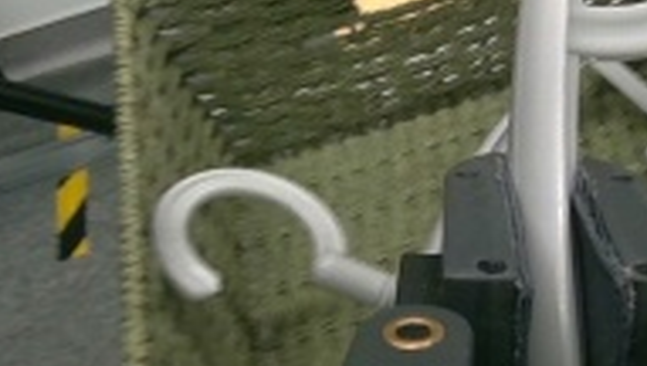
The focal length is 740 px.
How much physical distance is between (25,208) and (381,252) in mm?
1124

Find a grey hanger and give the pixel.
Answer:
(553, 110)

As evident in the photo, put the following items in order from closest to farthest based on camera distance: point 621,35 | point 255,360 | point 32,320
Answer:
1. point 621,35
2. point 255,360
3. point 32,320

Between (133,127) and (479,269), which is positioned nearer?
(479,269)

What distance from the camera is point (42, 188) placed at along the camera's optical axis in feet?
4.447

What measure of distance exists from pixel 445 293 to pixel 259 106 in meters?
0.294

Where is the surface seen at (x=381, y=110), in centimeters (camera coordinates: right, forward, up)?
(3.0, 37.2, 3.7)

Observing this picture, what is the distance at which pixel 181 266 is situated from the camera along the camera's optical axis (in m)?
0.234

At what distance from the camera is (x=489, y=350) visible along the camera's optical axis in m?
0.076

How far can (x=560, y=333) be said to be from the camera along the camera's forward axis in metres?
0.085

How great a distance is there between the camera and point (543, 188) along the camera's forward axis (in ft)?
0.307

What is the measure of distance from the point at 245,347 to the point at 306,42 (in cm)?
13.8

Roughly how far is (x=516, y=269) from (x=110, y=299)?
1150 mm

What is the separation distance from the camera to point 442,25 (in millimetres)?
347

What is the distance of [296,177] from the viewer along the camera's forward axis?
1.221 feet

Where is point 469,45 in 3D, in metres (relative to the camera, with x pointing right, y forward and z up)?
(0.072, 0.356, 0.068)

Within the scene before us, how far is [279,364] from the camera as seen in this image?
1.031ft

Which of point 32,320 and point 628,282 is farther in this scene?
point 32,320
